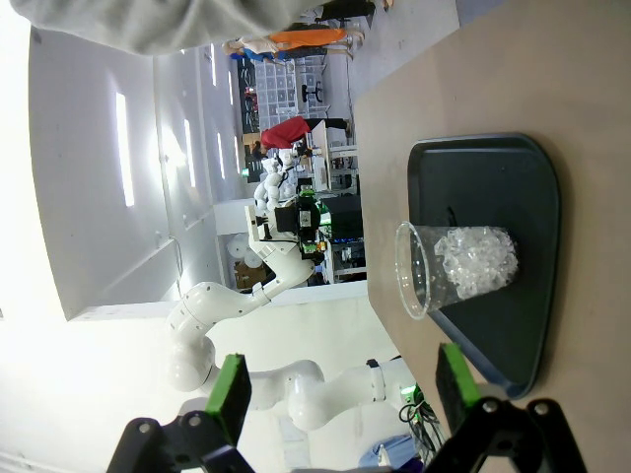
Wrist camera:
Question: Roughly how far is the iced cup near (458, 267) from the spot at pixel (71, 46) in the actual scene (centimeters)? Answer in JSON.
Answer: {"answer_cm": 297}

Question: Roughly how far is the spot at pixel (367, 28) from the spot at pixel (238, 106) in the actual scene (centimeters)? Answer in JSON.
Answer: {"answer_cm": 404}

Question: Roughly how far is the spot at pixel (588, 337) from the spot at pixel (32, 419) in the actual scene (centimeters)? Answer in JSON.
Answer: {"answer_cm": 338}

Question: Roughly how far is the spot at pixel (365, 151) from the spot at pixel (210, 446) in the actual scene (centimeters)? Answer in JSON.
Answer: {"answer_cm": 86}

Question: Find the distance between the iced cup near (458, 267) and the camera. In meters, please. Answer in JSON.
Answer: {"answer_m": 0.29}

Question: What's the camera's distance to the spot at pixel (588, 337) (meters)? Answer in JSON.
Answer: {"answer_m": 0.21}

